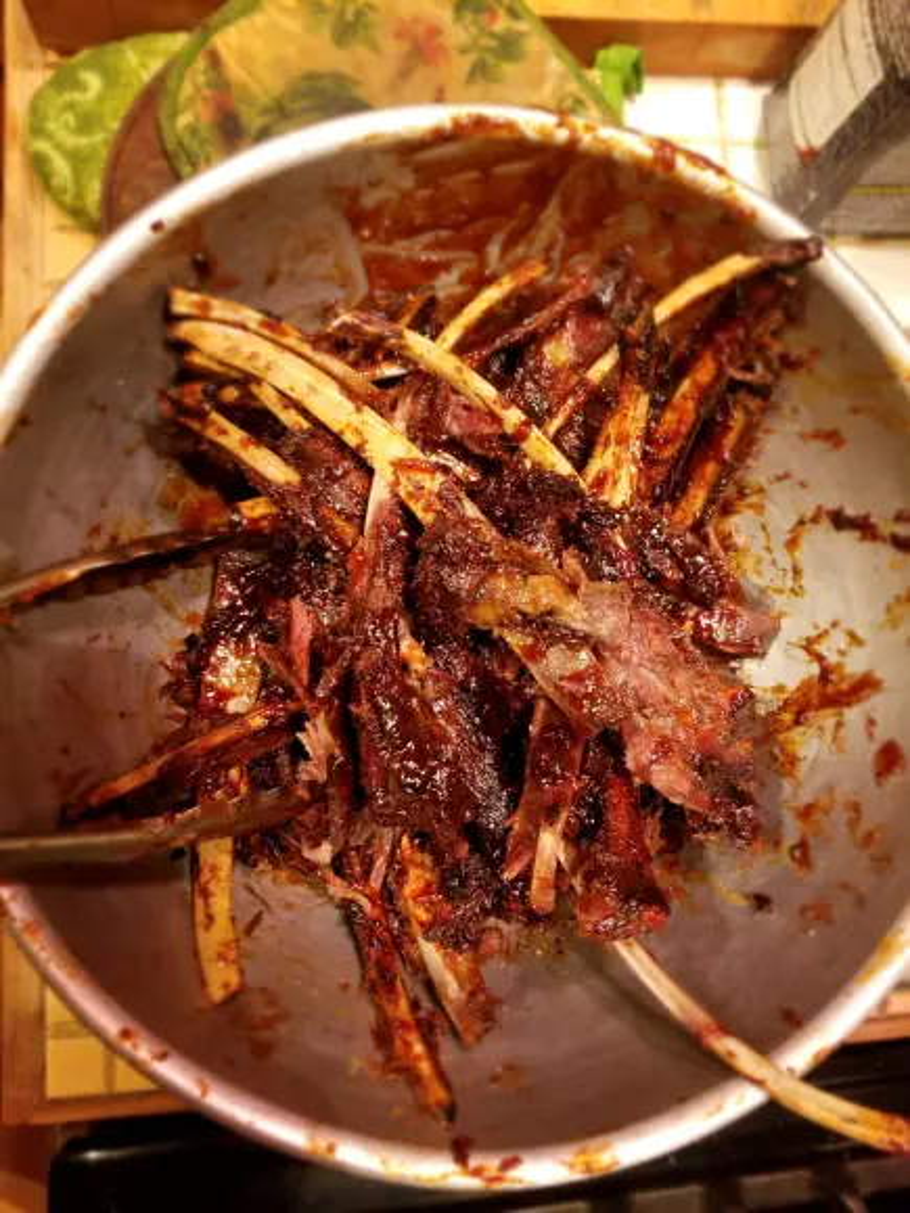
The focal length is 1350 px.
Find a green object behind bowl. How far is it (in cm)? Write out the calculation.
Pixel: (91, 118)
Opposite edges: (49, 193), (143, 34)
Apparent size = √((143 − 49)² + (193 − 34)²) = 185 px
Actual size ≈ 10.5 cm
Depth = focal length × actual size ÷ apparent size = 1350 × 10.5 ÷ 185 = 76.6 cm
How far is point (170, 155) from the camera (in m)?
0.732
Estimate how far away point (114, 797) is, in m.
0.622
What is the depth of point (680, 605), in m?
0.647
